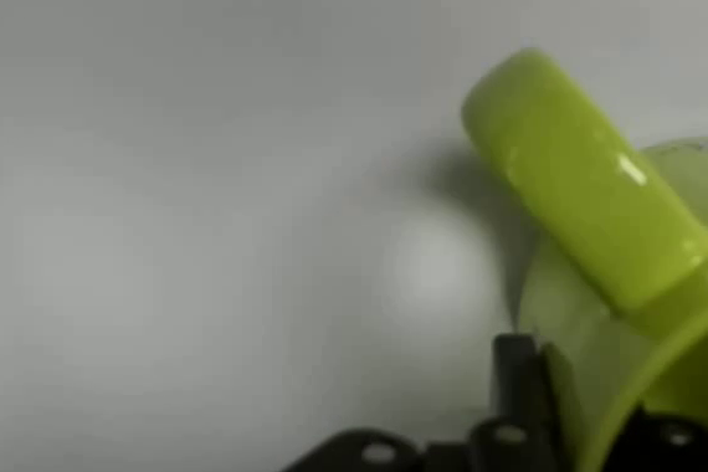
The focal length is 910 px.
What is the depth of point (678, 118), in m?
0.203
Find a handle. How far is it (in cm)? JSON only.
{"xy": [588, 184], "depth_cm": 14.6}
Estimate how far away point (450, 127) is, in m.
0.209
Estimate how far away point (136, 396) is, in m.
0.241
